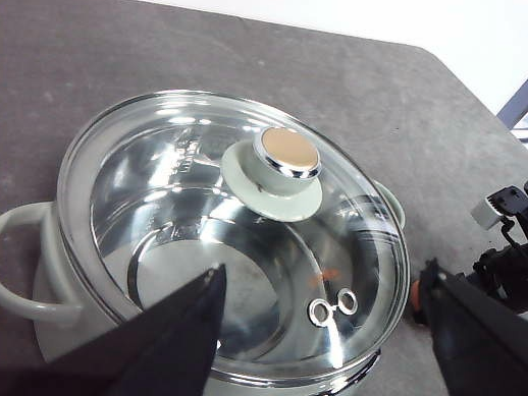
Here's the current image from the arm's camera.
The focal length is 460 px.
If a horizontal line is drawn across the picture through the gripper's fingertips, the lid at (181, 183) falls above it.
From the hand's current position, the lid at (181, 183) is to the left.
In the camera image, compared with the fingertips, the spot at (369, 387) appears lower.
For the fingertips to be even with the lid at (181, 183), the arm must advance 24 centimetres.
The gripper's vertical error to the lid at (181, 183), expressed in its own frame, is 6 centimetres down.
